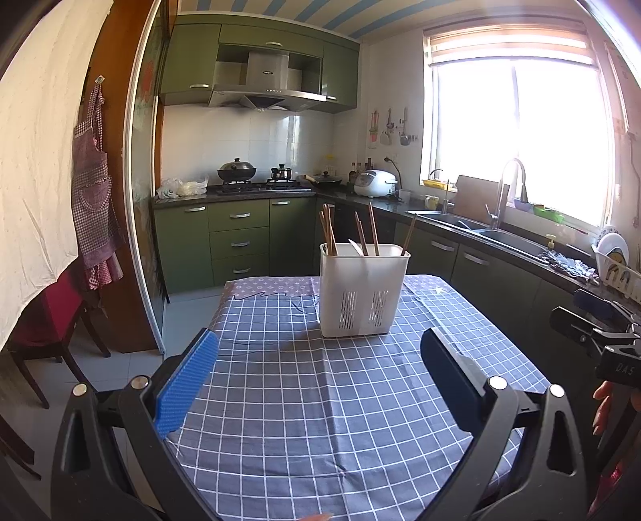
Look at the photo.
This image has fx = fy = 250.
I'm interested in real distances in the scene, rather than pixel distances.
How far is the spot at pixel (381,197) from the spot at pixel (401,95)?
0.93 m.
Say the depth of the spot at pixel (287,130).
2.17 m.
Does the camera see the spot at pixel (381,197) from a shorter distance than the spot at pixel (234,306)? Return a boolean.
False
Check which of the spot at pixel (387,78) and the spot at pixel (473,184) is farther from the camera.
The spot at pixel (387,78).
